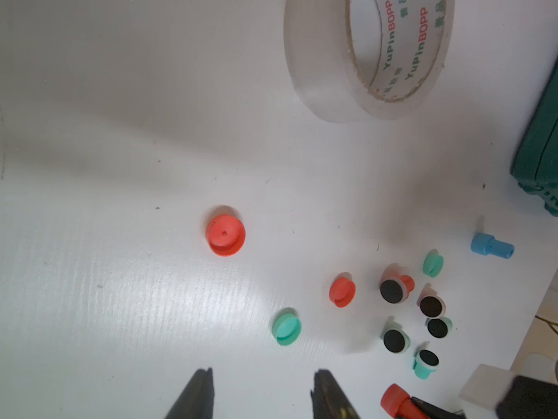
1. Starting at the tape roll and applying the offset to the red round cap at pixel (224, 232) twice, on which side of the red round cap at pixel (224, 232) do you land, left or right?
left
2. If sunlight bounced off a mirror at the red round cap at pixel (224, 232) and landed on the tape roll, which way in the frame would the reflected light travel, left or right?
right
3. If pixel rows were numbered from the bottom of the photo upward, which of the red round cap at pixel (224, 232) or the tape roll would sit on a lower-numbered row?
the red round cap
4. In a NumPy image array indexed as img[row, col] with row 0 at the top, is the row index of the tape roll smaller than that of the red round cap at pixel (224, 232)?
yes
